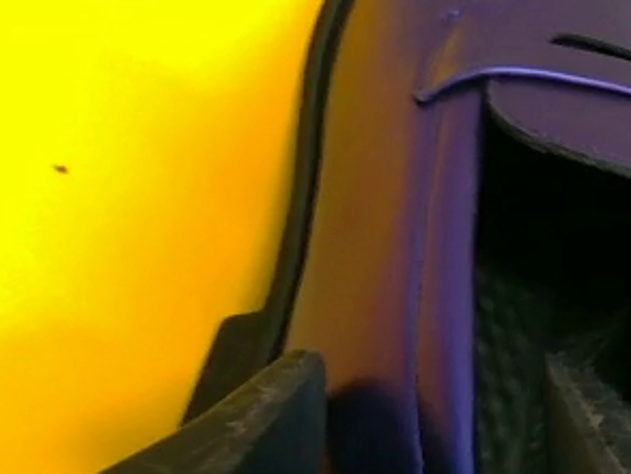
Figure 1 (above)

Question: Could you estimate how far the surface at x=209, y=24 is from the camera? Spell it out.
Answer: Twenty-two centimetres.

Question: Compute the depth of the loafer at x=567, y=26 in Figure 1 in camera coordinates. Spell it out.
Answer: Eighteen centimetres.

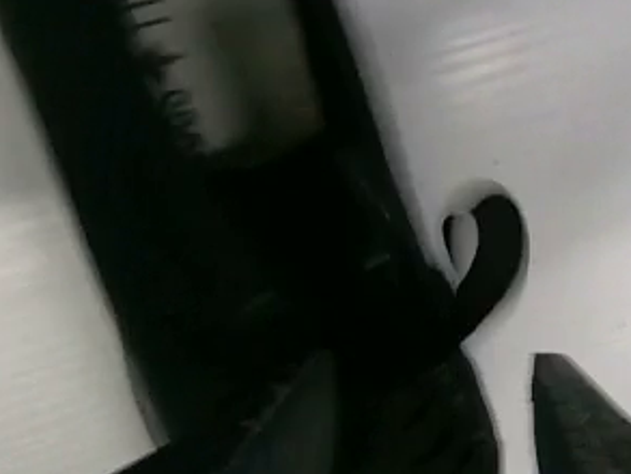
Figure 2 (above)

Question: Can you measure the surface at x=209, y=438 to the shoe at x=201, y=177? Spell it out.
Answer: Eight centimetres.

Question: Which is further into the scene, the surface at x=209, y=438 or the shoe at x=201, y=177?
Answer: The shoe at x=201, y=177.

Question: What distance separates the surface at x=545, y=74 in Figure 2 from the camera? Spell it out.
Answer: Twenty-five centimetres.

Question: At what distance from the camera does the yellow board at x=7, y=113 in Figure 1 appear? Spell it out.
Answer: Nineteen centimetres.

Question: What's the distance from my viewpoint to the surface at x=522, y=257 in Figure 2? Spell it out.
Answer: Twenty-six centimetres.

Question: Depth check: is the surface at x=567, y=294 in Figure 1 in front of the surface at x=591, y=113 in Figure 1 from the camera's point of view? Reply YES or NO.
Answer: NO.

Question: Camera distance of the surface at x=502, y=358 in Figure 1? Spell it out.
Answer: Twenty-one centimetres.

